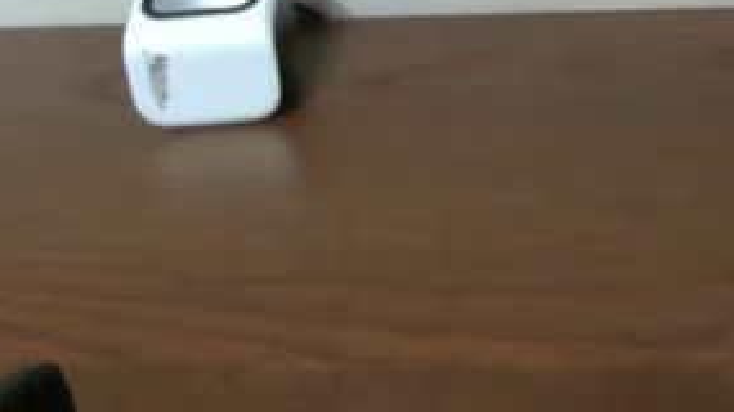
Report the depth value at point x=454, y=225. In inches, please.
about 16 inches
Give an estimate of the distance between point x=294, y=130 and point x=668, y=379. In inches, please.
about 11 inches
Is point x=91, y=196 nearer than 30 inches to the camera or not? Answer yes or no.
yes
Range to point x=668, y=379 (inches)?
about 12 inches
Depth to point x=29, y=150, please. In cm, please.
about 52 centimetres
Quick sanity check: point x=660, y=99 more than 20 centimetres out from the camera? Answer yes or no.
yes
